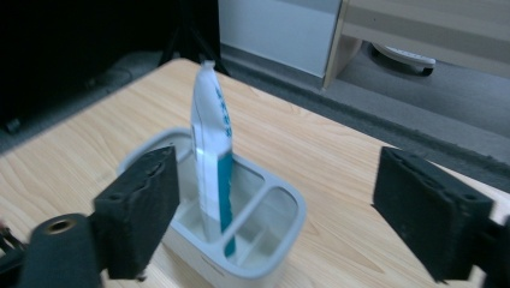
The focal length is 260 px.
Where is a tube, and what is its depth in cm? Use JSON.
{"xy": [213, 137], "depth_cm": 20.7}
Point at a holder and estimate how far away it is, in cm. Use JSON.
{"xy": [277, 259], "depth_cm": 16.3}
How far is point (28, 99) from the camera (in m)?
1.230
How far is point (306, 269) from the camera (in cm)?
26.7
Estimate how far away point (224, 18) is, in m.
1.629
